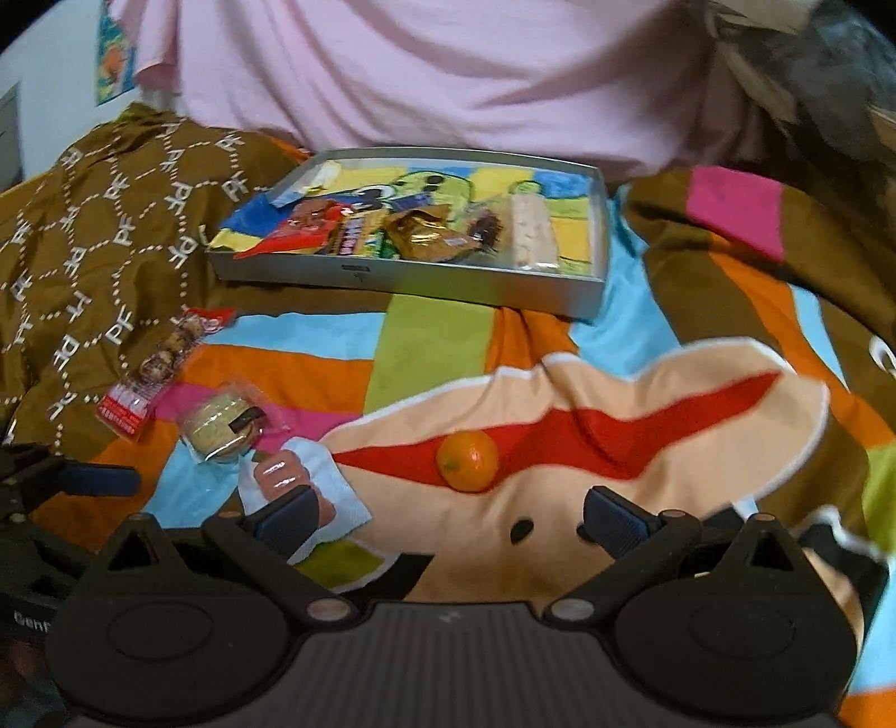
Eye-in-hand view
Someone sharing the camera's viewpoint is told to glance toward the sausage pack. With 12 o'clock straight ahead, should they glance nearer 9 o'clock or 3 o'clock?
9 o'clock
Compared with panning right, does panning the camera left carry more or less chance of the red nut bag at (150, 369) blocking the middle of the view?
more
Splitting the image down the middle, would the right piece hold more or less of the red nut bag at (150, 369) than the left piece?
less
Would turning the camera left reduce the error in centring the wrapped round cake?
yes
